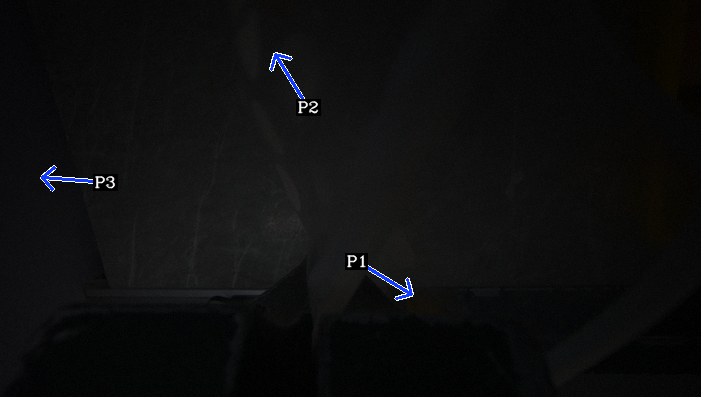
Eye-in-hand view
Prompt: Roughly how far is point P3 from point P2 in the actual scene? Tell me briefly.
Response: approx 12.4 inches

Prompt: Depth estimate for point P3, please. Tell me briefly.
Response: Around 16.2 inches.

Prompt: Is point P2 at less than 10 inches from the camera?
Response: No

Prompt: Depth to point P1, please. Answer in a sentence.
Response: The depth is 16.8 inches.

